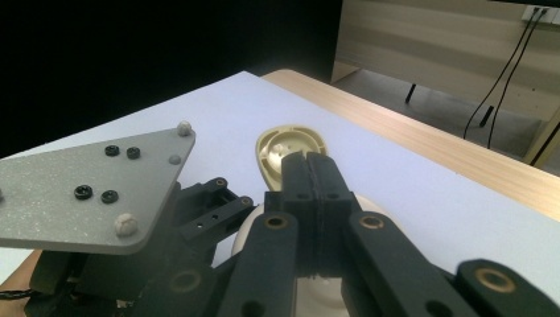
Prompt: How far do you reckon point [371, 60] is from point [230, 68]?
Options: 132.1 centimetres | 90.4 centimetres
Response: 90.4 centimetres

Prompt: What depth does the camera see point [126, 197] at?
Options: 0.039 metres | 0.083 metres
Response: 0.083 metres

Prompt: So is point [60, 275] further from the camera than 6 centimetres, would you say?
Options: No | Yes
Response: Yes

